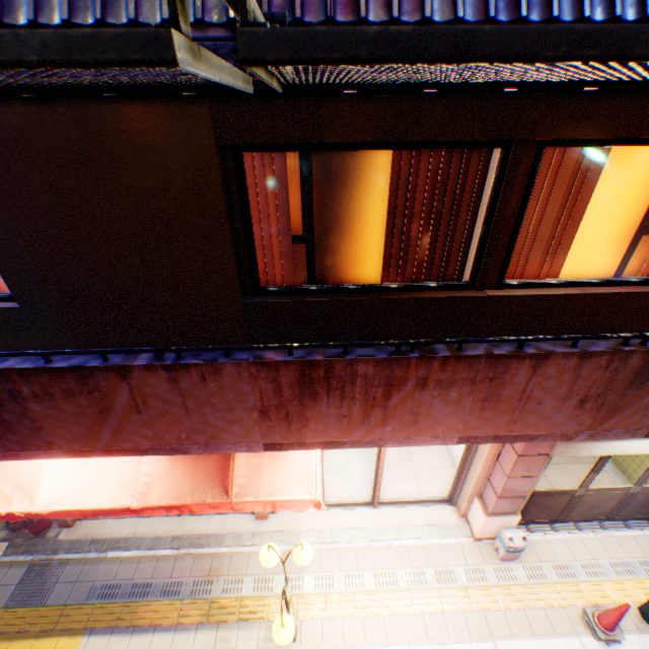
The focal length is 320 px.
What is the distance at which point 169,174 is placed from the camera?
312 cm

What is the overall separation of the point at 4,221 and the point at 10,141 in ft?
2.72

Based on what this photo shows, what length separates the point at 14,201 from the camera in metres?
3.20

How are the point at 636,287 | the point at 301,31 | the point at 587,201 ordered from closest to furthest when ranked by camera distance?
the point at 301,31 < the point at 587,201 < the point at 636,287

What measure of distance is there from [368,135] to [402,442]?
3.02 m

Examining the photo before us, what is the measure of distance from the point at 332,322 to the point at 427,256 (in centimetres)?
144

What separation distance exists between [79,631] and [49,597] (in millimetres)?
939

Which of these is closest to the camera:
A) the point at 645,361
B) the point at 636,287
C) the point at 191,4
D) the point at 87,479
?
the point at 191,4

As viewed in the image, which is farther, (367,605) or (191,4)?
(367,605)

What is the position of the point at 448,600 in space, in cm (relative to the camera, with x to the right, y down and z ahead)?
(215, 479, 562)

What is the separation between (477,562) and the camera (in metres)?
6.11

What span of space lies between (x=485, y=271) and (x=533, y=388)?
5.08ft

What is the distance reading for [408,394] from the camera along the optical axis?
2.96 m

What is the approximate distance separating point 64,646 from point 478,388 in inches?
297

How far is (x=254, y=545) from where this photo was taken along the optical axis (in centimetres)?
640

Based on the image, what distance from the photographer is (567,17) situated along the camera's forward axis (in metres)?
1.71

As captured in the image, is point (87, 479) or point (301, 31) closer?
point (301, 31)

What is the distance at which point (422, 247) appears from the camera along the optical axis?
3969mm

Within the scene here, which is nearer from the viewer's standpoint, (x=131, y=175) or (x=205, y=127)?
(x=205, y=127)

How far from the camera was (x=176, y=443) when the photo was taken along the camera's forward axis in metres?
3.22

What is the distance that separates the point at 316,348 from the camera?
2.81 meters

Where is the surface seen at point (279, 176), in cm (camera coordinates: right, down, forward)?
(-48, -158, 348)

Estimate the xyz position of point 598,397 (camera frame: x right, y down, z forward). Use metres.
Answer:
(2.58, 0.68, 3.05)
